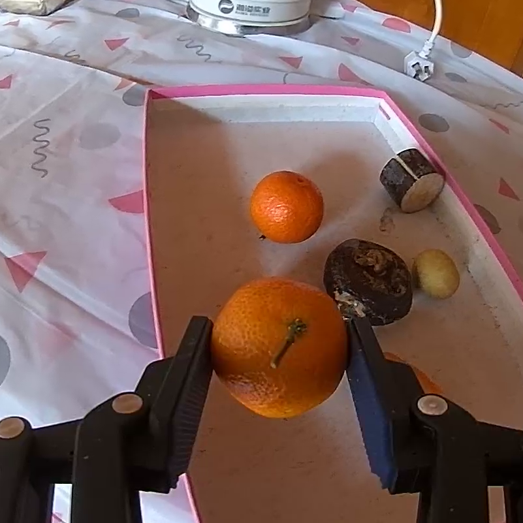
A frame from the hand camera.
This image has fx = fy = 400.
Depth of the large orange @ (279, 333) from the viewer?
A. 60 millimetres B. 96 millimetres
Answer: B
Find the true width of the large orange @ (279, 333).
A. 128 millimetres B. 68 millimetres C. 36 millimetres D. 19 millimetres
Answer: C
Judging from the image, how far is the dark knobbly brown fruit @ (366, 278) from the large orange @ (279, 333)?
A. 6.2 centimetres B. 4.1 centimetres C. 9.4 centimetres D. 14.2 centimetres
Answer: C
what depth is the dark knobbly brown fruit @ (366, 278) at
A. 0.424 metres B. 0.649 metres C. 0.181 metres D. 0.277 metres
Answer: C
